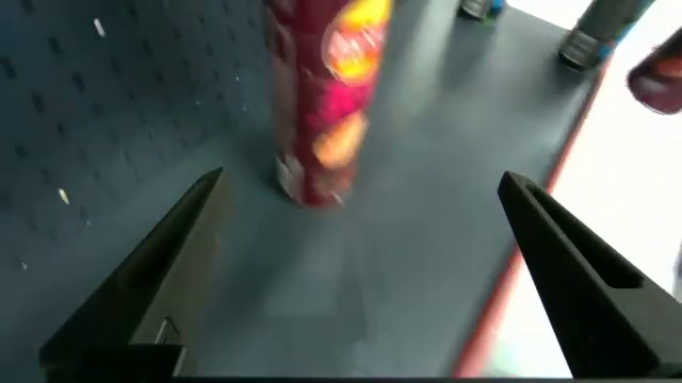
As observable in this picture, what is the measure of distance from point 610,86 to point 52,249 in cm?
62.8

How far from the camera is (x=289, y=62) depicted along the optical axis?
0.609 ft

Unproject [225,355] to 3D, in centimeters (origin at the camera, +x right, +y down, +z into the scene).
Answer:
(-7.6, 10.6, 23.5)

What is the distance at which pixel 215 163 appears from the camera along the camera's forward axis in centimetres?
32.3

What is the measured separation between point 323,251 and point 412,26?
0.375 m

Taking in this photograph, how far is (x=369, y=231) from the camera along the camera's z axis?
296mm

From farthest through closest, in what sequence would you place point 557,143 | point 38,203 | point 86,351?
point 557,143, point 38,203, point 86,351

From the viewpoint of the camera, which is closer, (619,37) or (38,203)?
(38,203)

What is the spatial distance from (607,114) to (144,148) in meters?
0.522

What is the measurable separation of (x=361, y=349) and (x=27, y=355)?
216 millimetres

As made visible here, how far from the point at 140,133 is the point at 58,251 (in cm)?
10.4

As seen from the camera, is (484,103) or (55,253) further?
(484,103)

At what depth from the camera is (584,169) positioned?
1.243 ft

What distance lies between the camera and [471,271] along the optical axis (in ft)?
0.919

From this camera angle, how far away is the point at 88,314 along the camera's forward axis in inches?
2.81

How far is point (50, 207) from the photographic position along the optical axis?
23.7 cm

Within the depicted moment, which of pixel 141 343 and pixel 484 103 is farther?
pixel 484 103

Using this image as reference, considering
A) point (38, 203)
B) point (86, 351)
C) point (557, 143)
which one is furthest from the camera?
point (557, 143)

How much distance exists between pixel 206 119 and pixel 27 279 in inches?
7.01

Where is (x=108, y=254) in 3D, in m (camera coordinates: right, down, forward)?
(-0.177, 0.043, 0.268)

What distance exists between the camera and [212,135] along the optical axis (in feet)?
1.110

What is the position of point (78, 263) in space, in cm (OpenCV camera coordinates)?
(-19.5, 4.9, 26.3)

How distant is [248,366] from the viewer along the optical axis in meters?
0.232
